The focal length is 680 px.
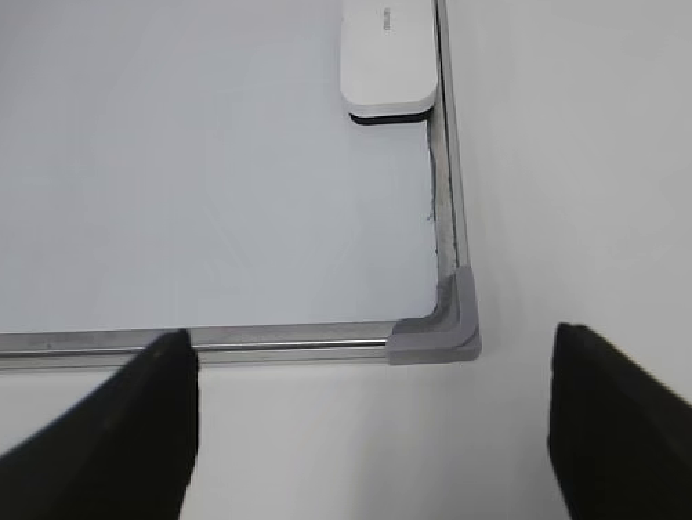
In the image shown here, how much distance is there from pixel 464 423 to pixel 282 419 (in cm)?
9.1

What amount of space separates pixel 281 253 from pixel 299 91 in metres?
0.130

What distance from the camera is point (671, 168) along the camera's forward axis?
0.394 metres

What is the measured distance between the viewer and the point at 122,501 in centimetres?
9.2

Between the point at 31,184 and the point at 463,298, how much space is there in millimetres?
284

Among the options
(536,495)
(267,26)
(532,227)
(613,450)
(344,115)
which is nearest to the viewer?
(613,450)

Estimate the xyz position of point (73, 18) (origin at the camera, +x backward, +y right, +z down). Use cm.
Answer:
(-53.0, -20.9, -18.6)

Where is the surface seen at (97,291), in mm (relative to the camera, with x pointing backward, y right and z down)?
(-392, -140, 17)

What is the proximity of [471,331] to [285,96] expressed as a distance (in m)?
0.215

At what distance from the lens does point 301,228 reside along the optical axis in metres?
0.397

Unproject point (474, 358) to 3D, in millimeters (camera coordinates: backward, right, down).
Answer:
(-348, 66, 51)

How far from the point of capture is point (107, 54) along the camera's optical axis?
50.2 cm

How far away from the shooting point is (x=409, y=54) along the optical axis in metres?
0.439

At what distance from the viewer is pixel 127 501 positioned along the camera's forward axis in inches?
3.68

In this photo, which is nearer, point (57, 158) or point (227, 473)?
point (227, 473)

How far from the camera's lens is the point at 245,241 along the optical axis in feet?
1.306

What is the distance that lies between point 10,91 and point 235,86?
0.164 m

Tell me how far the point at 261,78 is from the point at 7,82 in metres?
0.187

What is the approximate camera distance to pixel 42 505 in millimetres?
73

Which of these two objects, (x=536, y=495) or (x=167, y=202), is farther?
(x=167, y=202)

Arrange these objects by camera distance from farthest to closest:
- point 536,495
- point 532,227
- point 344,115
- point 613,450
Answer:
1. point 344,115
2. point 532,227
3. point 536,495
4. point 613,450

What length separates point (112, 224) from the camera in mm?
416
